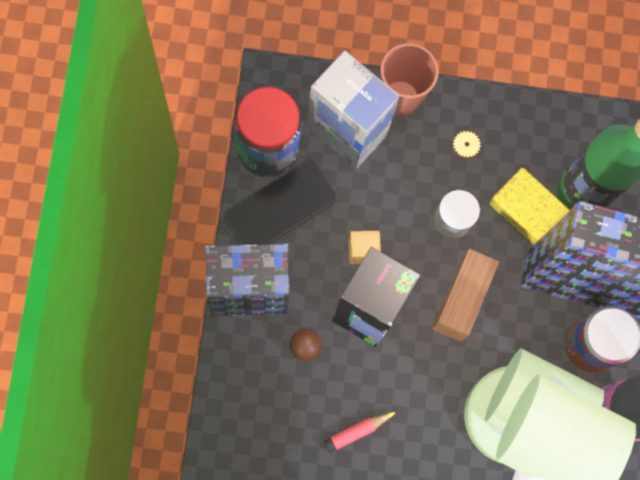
1. Taking depth into account, what's the distance between the marker at column 355, row 432 and the sponge at column 528, row 206? Round it.
approx. 0.4 metres
2. distance from camera to the phone at column 281, row 205? Round it.
approx. 1.6 metres
3. What's the distance from my viewpoint to the sponge at column 528, row 206? Round it.
approx. 1.6 metres
4. Need depth of point column 475, row 95 from the camera. Round it.
approx. 1.7 metres
5. Which one is closer to the lens, point column 624, row 463 or the marker at column 355, row 432, in this image?
point column 624, row 463
6. Range to the cylinder at column 456, row 214? Round it.
approx. 1.6 metres
